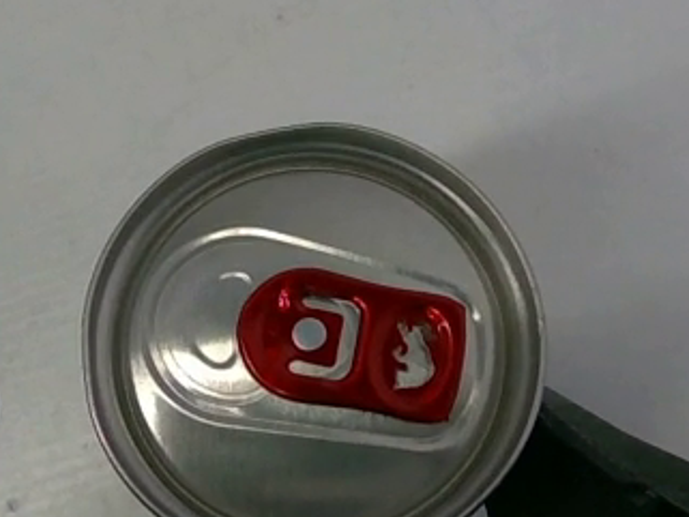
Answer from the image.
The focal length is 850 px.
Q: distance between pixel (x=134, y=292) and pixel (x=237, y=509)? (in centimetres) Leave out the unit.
2.8
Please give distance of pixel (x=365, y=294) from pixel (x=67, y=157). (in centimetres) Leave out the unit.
17.6
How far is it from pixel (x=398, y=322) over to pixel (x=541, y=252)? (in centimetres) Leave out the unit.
15.1
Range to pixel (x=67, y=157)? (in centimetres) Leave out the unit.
24.6
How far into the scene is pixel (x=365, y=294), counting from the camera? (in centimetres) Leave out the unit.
9.5
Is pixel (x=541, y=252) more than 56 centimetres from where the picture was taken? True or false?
False.
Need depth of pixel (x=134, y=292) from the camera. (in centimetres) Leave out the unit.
9.7
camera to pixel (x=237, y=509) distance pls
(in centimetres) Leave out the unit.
9.0
